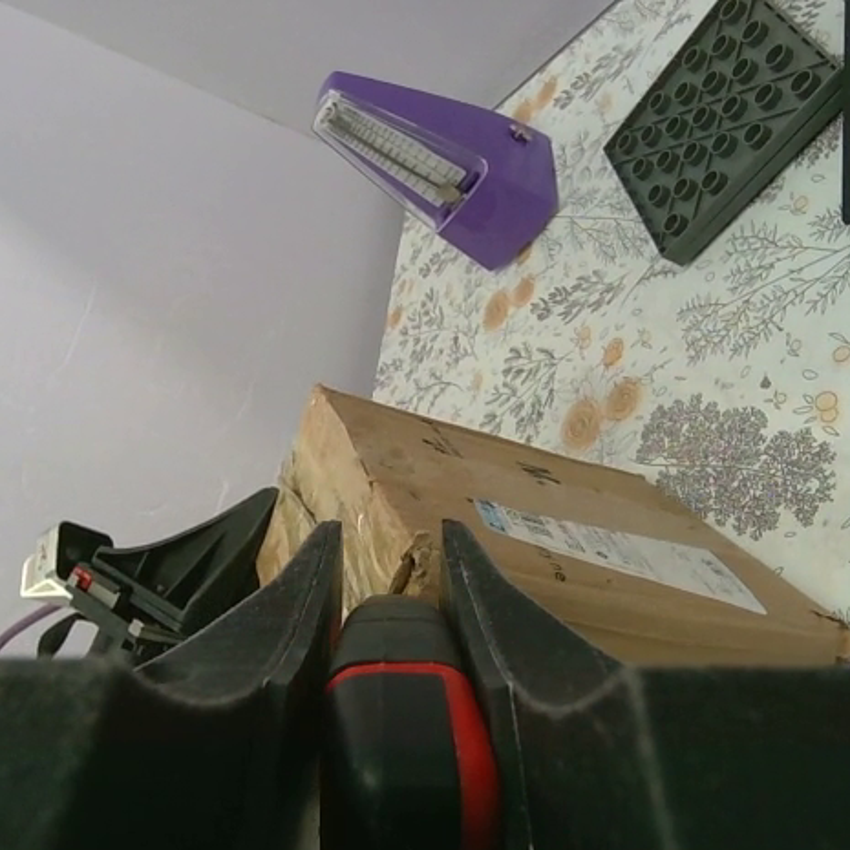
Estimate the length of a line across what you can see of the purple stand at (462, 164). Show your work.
Actual size ≈ 20.6 cm
Opposite edges: (335, 73), (545, 223)
Size in pixels = √((545 - 335)² + (223 - 73)²) = 258 px
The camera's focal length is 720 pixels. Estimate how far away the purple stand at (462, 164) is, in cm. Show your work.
Distance from the camera = focal length · actual size / size in pixels = 720 · 20.6 / 258 = 57.5 cm
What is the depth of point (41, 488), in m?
0.715
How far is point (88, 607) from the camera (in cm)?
38.5
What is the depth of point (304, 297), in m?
0.874
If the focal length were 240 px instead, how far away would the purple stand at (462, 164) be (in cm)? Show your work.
Distance from the camera = focal length · actual size / size in pixels = 240 · 20.6 / 258 = 19.2 cm
